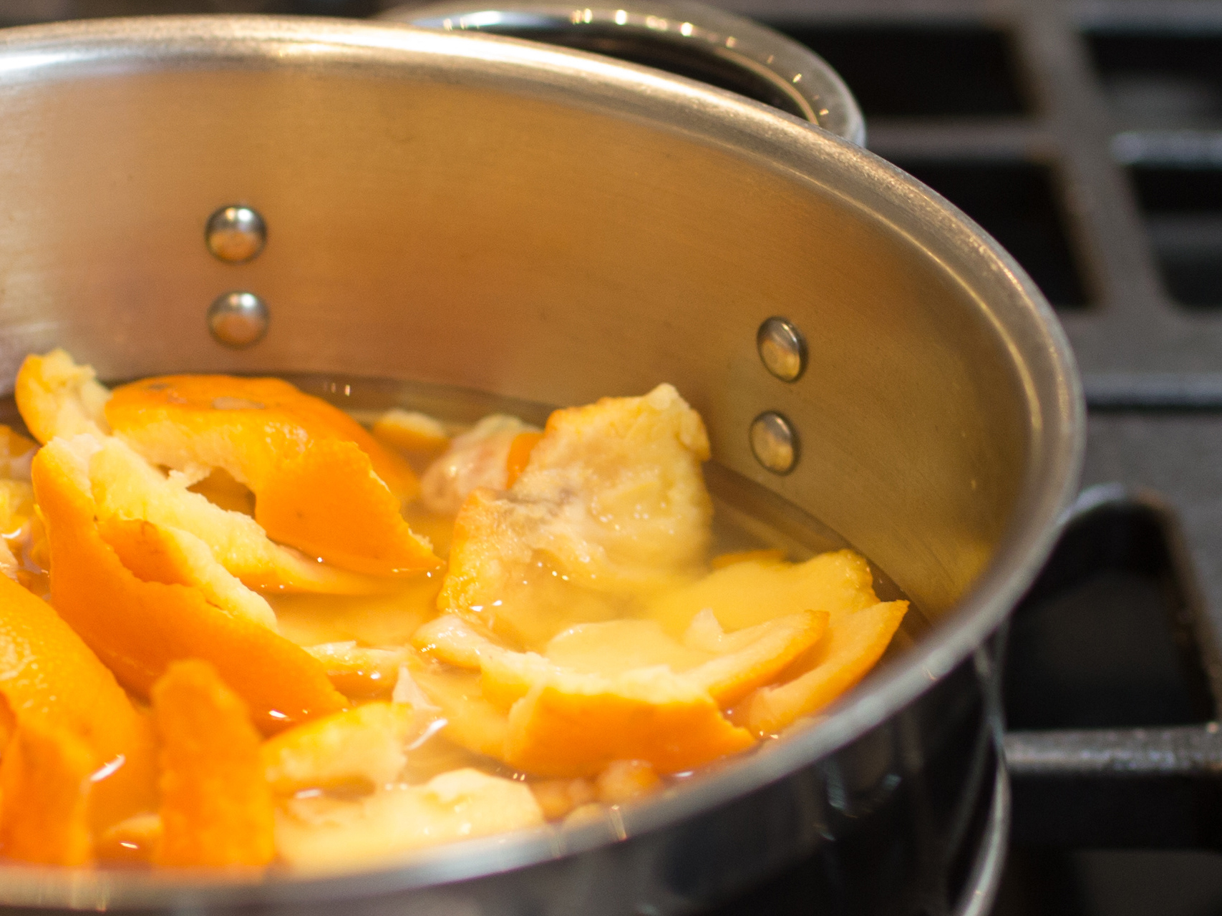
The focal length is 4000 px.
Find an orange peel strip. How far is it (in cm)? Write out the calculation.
Location: (283, 463)
Edges: (123, 385), (429, 549)
Size in the image = √((429 − 123)² + (549 − 385)²) = 347 px
True size ≈ 4.7 cm
Depth = focal length × true size ÷ size in the image = 4000 × 4.7 ÷ 347 = 54.2 cm
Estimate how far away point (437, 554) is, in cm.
54.5
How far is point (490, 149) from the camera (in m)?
0.533
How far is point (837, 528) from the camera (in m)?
0.540
